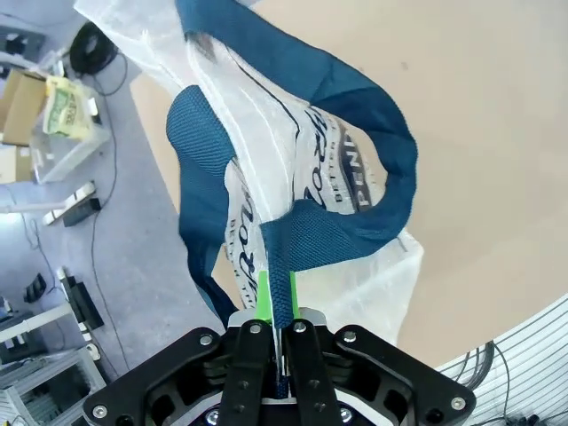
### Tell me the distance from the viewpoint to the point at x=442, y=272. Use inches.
15.5

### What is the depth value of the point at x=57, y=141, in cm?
147.6

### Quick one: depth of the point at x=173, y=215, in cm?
148.0

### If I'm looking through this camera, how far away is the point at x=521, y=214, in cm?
36.5

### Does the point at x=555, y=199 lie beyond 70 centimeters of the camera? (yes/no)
No.

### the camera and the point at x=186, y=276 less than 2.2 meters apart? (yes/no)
Yes.

